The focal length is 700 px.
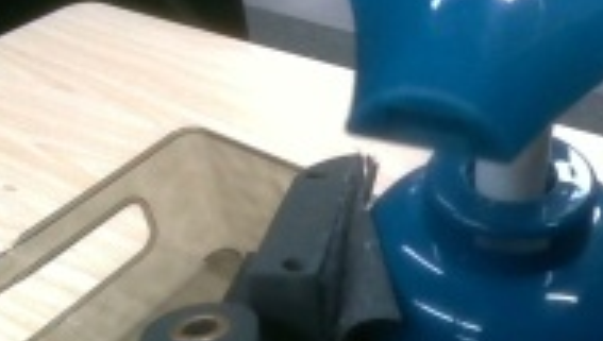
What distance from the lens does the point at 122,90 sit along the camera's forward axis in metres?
0.514

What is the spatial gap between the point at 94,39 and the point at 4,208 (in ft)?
0.663

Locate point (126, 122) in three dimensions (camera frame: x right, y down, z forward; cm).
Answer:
(-11.2, -3.1, 48.1)

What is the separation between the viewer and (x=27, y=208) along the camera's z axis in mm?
422

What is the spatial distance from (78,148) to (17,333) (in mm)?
146

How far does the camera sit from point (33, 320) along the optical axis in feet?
1.157

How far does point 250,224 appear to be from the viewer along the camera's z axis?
342 mm

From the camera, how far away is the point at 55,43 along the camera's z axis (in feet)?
1.926

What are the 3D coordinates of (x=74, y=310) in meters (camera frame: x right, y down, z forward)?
(-0.091, 0.058, 0.309)

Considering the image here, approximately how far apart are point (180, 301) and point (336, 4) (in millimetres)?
1773

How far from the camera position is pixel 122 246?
38.4cm

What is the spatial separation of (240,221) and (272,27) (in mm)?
1681

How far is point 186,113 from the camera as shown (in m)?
0.481

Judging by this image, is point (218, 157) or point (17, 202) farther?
point (17, 202)

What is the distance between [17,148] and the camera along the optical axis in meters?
0.472
